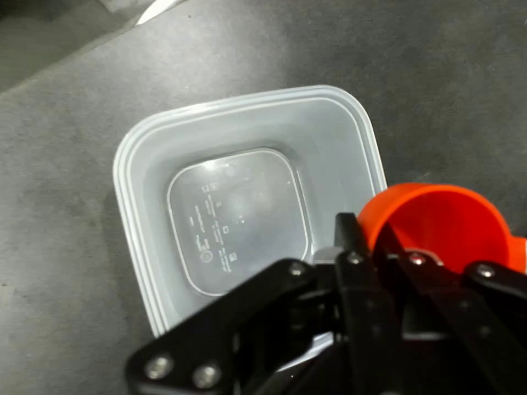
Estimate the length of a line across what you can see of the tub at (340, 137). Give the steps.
True span: about 17.1 cm
Edge pixels: (125, 233), (381, 163)
Apparent span = sqrt((381 - 125)^2 + (233 - 163)^2) = 265 px
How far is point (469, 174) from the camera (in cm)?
43.0
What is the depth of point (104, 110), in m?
0.304
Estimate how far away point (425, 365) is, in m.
0.085
